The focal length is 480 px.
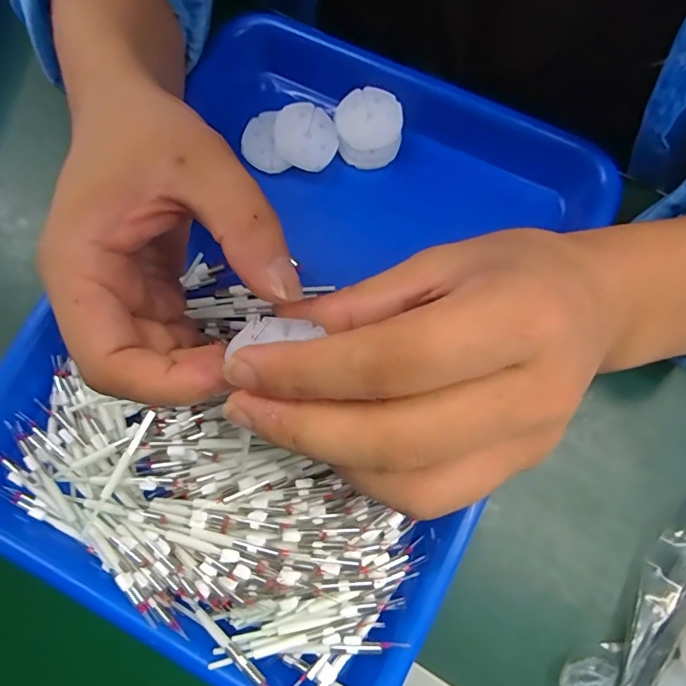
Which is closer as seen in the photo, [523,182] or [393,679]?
[393,679]

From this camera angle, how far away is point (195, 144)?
0.17 meters

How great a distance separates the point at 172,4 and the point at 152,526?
0.882 ft

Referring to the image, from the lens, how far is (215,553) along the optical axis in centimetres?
21.0

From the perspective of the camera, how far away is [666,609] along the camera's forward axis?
231 mm

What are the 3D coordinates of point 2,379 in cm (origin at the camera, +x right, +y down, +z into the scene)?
(-17.8, 2.0, 24.2)

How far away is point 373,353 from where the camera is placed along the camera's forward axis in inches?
5.07

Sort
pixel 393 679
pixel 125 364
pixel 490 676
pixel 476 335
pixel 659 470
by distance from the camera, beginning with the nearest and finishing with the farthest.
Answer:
1. pixel 476 335
2. pixel 125 364
3. pixel 393 679
4. pixel 490 676
5. pixel 659 470

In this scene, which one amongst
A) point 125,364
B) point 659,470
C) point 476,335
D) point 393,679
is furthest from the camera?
point 659,470

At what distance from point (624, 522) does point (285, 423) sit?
0.21 metres

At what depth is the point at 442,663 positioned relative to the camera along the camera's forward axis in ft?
0.80

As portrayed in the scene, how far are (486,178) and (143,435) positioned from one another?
0.24 m

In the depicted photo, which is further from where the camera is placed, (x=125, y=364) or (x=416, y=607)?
(x=416, y=607)

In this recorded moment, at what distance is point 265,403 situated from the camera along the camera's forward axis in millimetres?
147

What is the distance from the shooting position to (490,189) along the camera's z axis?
303 millimetres

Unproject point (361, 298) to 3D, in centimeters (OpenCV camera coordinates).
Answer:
(0.6, -1.5, 18.0)

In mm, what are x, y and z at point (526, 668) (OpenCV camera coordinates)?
(91, 163, 234)

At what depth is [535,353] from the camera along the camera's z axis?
0.14 m

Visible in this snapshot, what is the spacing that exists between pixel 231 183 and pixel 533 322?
0.11 m

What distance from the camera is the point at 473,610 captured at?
0.826 feet

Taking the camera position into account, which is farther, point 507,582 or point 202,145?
point 507,582

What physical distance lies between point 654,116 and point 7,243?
0.36 metres

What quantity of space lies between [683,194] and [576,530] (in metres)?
0.17
